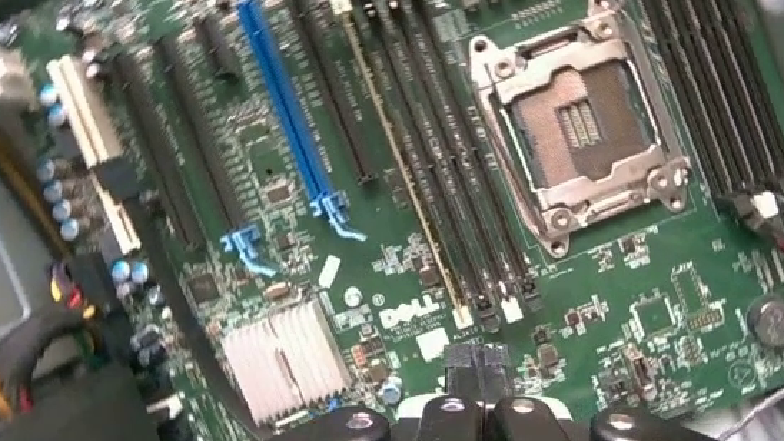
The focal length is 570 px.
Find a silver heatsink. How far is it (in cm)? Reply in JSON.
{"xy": [285, 351], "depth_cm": 24.3}
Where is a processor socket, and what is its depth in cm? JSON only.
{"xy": [581, 122], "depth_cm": 24.8}
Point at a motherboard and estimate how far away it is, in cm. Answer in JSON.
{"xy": [673, 285], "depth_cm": 25.2}
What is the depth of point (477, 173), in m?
0.246
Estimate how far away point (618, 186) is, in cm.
24.5
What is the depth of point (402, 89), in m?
0.244
